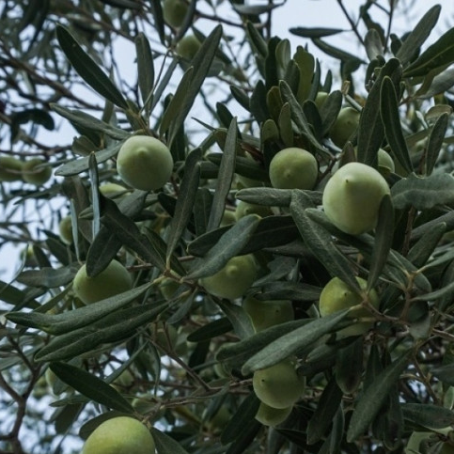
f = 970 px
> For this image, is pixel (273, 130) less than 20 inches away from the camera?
yes
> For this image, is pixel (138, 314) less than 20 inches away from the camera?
yes
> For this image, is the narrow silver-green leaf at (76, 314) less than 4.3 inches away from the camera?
no
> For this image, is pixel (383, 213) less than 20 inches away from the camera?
yes
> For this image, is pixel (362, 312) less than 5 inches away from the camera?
no
